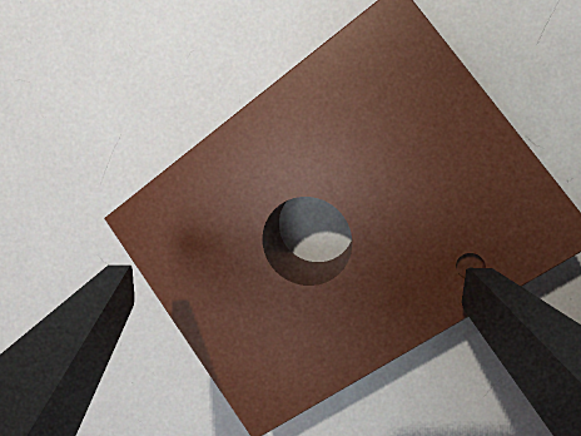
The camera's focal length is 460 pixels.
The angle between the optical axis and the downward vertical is 13 degrees.
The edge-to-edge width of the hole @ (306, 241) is 1.1 in.
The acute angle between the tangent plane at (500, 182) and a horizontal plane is 0 degrees.
